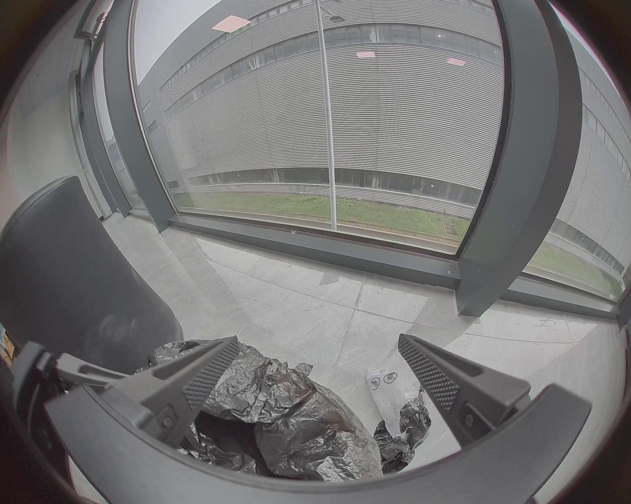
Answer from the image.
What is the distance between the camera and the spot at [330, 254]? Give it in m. 0.471 metres
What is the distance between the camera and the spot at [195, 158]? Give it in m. 0.567 metres
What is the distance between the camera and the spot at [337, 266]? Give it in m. 0.484 metres
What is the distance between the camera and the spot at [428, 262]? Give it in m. 0.398 metres
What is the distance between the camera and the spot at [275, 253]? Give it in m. 0.552 metres
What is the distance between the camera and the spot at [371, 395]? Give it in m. 0.243 metres
